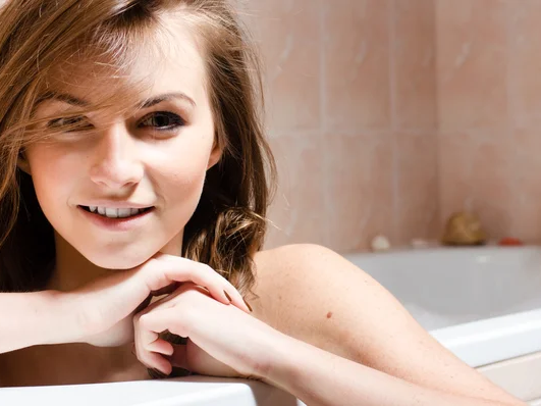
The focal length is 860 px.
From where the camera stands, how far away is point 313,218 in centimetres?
228

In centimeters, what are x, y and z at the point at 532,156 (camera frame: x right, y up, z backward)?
(72, 13, -238)

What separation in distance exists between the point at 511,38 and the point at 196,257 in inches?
63.6

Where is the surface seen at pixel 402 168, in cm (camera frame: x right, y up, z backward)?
(39, 10, -251)

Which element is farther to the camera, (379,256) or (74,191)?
(379,256)

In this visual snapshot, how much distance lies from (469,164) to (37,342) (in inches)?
73.0

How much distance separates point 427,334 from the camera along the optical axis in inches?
38.1

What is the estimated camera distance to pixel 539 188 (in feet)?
7.80

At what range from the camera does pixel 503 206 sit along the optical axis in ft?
8.06

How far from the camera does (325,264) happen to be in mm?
1029

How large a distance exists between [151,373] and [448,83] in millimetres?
1829

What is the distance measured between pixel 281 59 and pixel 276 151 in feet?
0.76

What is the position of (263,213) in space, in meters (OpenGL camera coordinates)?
(-0.01, -0.01, -1.09)

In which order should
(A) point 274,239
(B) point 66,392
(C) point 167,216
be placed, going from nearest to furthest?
(B) point 66,392, (C) point 167,216, (A) point 274,239

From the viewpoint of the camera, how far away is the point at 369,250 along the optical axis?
243 centimetres

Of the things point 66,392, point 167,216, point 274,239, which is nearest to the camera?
point 66,392

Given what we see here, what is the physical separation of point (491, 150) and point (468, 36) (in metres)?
0.34

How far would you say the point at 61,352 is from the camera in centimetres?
106

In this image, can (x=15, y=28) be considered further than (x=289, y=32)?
No

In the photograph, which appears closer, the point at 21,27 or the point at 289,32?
the point at 21,27

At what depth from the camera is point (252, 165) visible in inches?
42.4

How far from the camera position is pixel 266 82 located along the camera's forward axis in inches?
83.5

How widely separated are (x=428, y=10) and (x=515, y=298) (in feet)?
2.98
